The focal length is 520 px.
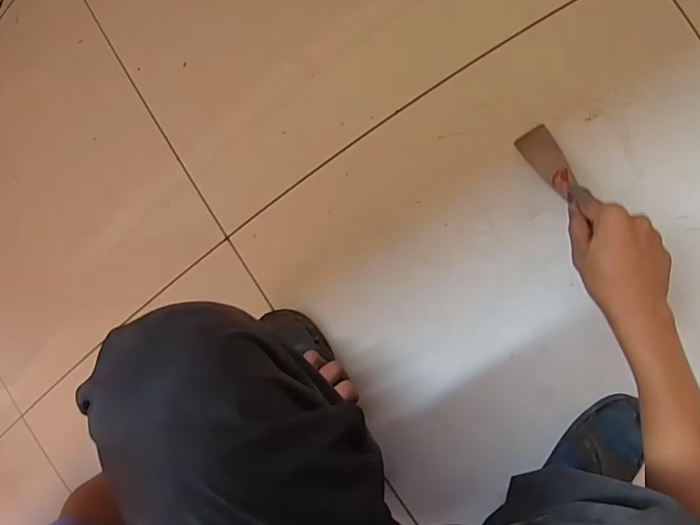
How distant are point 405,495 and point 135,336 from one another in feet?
1.584

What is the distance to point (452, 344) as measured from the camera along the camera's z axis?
1.855 feet

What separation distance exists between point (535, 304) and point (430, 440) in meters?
0.204

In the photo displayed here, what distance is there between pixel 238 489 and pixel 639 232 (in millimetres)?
357

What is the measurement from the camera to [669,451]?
33.0cm

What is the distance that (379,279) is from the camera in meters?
0.582

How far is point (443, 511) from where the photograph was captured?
1.973 feet

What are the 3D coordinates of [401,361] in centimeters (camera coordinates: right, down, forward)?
(5.9, 11.2, 58.7)

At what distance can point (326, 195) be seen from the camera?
1.930ft

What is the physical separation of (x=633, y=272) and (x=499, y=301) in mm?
188

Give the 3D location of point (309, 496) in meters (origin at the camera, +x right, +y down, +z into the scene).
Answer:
(-0.022, 0.127, 0.263)

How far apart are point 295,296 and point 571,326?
1.047ft

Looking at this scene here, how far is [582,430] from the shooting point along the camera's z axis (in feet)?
1.728

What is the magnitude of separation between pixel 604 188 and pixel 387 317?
28.1 centimetres

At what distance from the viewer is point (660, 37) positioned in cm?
45.1

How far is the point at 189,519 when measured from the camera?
0.760 ft

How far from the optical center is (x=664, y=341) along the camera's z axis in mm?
354

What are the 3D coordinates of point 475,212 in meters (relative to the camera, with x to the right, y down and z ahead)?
(0.133, -0.055, 0.541)
